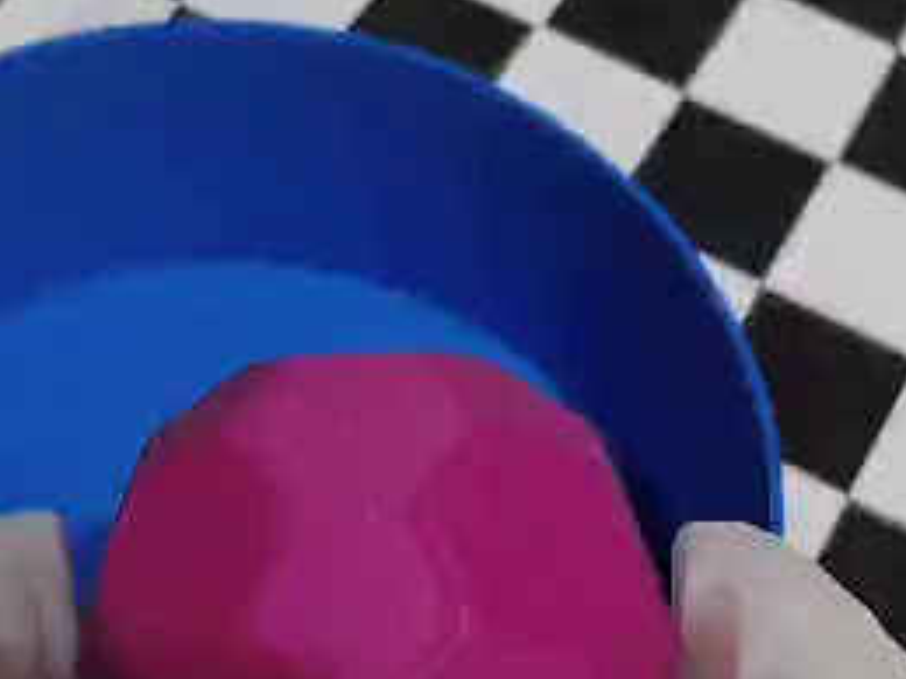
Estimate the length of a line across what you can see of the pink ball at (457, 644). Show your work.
Physical span ≈ 3.8 cm
Edges: (82, 644), (673, 644)
Span in the image = 673 - 82 = 591 px
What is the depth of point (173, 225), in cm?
21.0
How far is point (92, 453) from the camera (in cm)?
20.1
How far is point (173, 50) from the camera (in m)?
0.188
